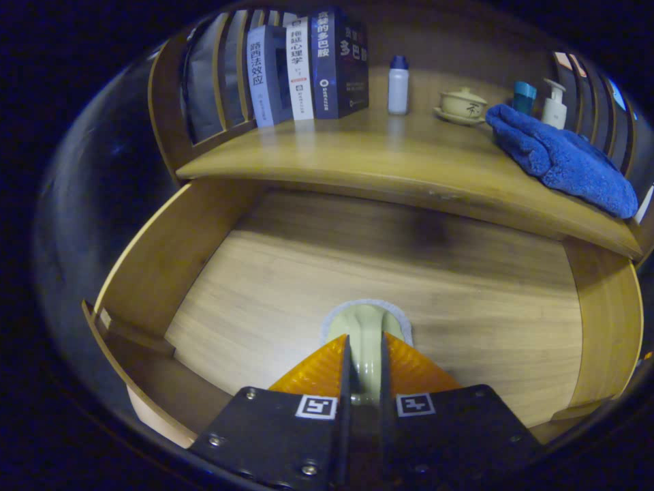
Point to a saucer.
x=458, y=118
Find a wooden drawer and give the pixel.
x=184, y=246
Check whether pixel x=225, y=359 lies at a greater depth than pixel x=408, y=213.
no
For this image, determine the depth of pixel x=383, y=168. Report lengths in cm.
14.2 cm
